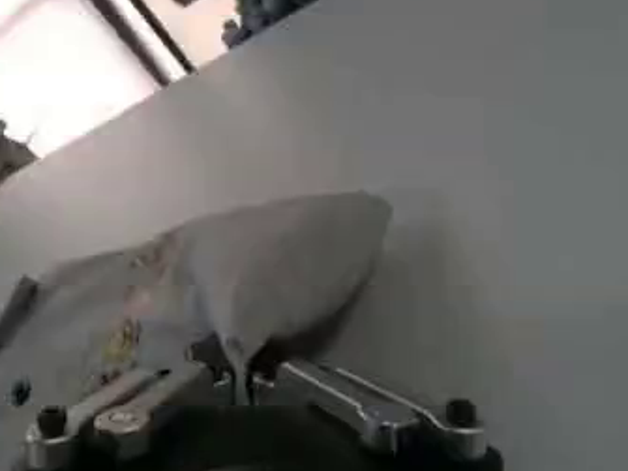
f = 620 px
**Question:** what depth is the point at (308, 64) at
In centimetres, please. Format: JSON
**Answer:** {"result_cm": 45.6}

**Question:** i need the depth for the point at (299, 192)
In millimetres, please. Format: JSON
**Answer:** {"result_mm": 340}

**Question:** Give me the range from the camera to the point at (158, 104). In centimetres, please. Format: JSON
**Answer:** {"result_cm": 61.3}

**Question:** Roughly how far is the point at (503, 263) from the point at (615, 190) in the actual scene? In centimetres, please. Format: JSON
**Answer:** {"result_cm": 4.3}

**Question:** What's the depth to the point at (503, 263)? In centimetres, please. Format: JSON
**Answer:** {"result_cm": 23.1}

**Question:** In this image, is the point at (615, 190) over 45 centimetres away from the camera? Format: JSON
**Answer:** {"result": false}

